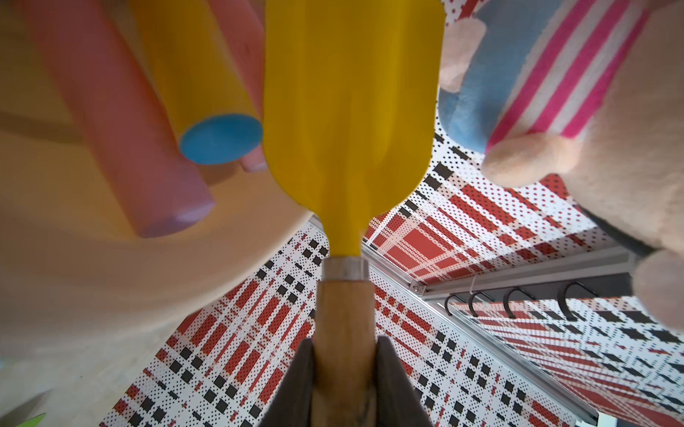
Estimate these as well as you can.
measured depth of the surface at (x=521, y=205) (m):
0.283
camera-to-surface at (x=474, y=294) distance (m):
0.416
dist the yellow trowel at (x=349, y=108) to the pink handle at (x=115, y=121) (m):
0.074
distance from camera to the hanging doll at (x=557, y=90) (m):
0.105
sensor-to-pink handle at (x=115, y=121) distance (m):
0.072
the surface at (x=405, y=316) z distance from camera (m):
0.660
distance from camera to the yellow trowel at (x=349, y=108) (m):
0.095
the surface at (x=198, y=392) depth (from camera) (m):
0.557
